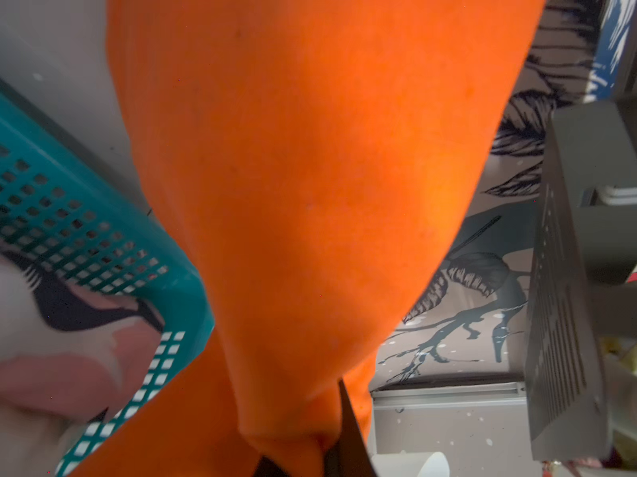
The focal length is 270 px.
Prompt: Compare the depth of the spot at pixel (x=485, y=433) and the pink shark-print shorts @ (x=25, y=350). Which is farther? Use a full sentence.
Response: Comparing how far the spot at pixel (x=485, y=433) and the pink shark-print shorts @ (x=25, y=350) are from the camera, the farther is the spot at pixel (x=485, y=433).

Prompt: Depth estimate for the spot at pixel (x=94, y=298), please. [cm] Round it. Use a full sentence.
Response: The spot at pixel (x=94, y=298) is at a depth of 18 centimeters.

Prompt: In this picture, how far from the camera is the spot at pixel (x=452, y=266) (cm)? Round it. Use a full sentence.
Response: Relative to the camera, the spot at pixel (x=452, y=266) sits at a depth of 33 centimeters.

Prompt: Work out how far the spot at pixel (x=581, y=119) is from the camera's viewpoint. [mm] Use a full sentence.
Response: The z-distance from the camera to the spot at pixel (x=581, y=119) is 111 millimeters.

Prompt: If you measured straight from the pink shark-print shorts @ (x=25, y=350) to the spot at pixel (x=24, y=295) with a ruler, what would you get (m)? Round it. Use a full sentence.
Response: Going straight from the pink shark-print shorts @ (x=25, y=350) to the spot at pixel (x=24, y=295) covers 0.03 meters.

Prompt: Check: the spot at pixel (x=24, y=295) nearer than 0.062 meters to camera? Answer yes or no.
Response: No

